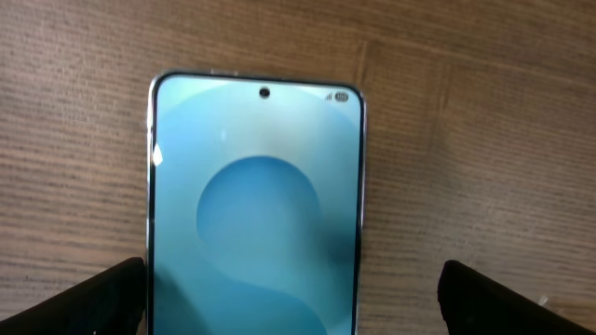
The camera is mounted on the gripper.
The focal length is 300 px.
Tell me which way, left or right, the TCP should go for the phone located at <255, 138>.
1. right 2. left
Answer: 2
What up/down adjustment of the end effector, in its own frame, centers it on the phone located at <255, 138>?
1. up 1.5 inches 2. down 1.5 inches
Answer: 1
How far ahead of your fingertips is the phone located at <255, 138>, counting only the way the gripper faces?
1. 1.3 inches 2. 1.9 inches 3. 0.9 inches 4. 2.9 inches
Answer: 3
